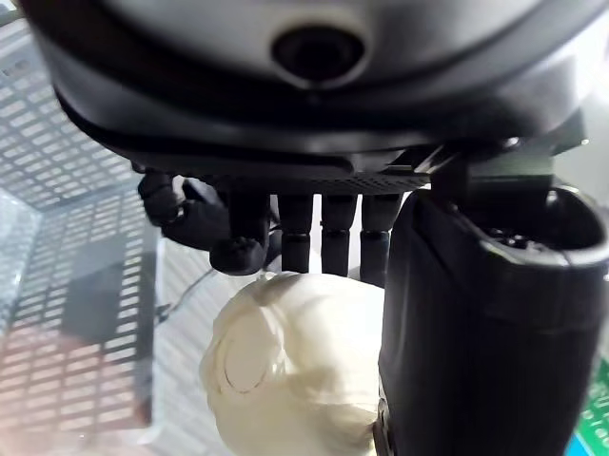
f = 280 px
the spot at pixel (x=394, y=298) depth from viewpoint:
6.7 cm
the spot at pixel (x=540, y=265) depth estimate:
3.9 cm
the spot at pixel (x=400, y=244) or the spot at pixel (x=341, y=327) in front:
The spot at pixel (x=400, y=244)
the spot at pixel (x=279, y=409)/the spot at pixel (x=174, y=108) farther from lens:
The spot at pixel (x=279, y=409)
